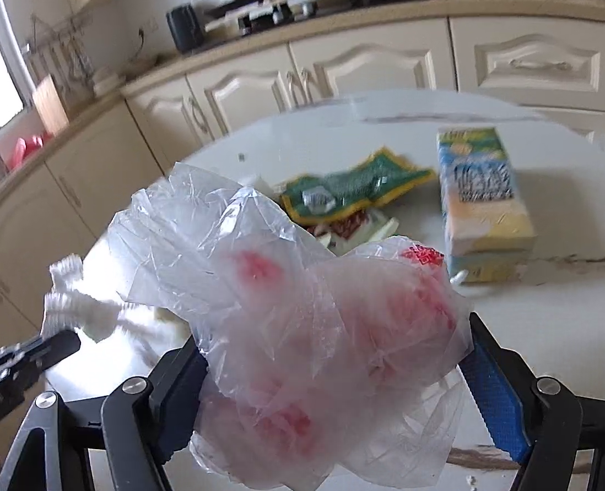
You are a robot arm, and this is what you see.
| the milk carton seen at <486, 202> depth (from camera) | 17.1 centimetres |
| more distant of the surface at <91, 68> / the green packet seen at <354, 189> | the surface at <91, 68> |
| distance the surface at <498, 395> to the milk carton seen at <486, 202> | 13.1 centimetres |
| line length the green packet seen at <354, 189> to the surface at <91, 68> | 190.6 centimetres |
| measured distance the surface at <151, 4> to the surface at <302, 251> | 198.6 centimetres |
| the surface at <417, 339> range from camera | 8.8 centimetres |
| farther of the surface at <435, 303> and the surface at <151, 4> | the surface at <151, 4> |
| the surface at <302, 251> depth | 10.2 centimetres |
